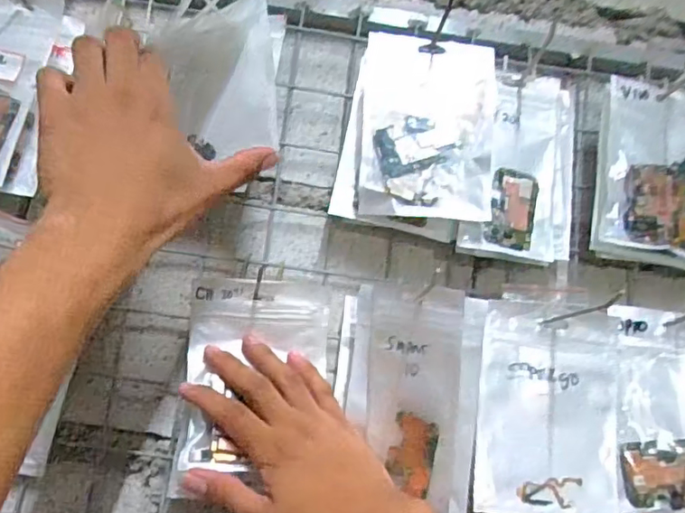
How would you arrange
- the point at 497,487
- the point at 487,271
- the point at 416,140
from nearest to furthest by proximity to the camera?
the point at 497,487 → the point at 416,140 → the point at 487,271

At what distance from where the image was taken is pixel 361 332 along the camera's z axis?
0.448 meters

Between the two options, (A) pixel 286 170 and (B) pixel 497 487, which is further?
(A) pixel 286 170

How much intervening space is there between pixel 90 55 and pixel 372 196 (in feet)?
0.711

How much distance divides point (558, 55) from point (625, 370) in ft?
0.968

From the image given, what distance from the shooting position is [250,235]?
0.492 meters

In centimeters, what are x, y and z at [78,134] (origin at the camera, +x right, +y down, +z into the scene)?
(-15.0, -7.0, 31.9)

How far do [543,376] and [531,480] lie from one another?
0.076 meters

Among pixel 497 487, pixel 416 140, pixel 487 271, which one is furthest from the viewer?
pixel 487 271

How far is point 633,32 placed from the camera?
54.6cm

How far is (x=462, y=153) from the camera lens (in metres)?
0.444

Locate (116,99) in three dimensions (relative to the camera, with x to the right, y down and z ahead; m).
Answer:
(-0.133, -0.092, 0.331)

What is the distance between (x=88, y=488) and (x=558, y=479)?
1.198 ft

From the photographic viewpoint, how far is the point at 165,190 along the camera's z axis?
33.5 cm

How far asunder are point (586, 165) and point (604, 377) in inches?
7.51

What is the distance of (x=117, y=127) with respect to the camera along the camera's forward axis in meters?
0.325

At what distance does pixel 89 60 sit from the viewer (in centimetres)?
33.9

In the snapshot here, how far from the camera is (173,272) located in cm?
48.2

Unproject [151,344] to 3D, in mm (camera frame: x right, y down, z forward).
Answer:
(-161, 74, 474)

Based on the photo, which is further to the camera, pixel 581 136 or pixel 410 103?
pixel 581 136

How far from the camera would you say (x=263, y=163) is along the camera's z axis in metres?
0.403

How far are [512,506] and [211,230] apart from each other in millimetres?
322

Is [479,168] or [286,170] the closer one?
[479,168]
